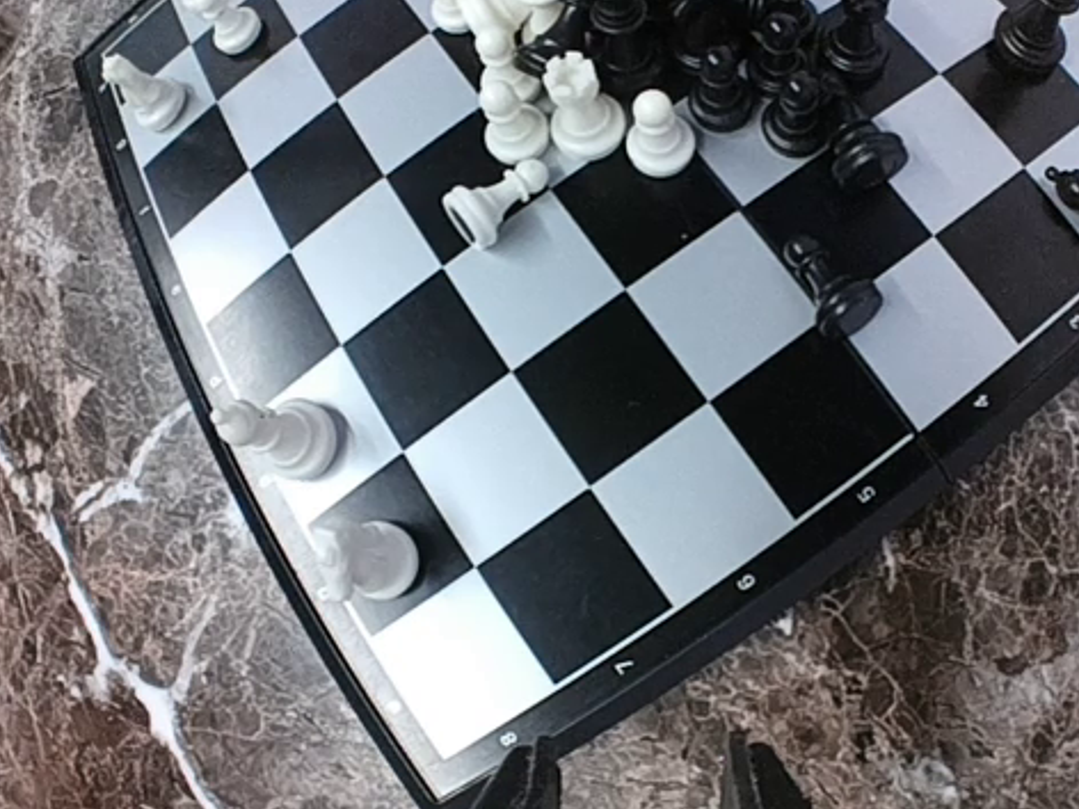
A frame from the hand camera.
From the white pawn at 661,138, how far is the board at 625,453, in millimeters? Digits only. 70
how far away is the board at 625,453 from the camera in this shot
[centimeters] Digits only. 16.9
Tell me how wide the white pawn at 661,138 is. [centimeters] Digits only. 1.5
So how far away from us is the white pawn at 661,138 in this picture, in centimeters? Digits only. 16.9
